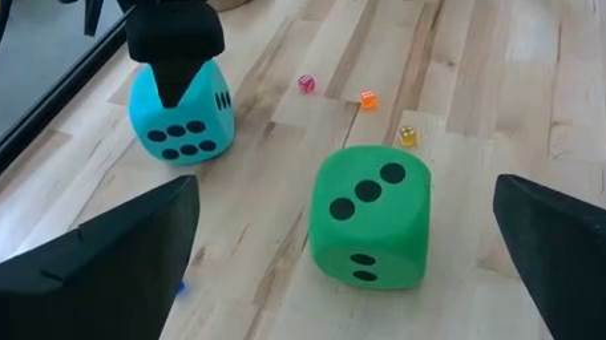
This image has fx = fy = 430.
Laterally, the bright green die lies away from the gripper tips by 1.1 inches to the right.
Relative to where the jaws point in the wrist view, the bright green die is 3.8 inches down.
To be level with the bright green die, the gripper must still advance 5.6 inches.
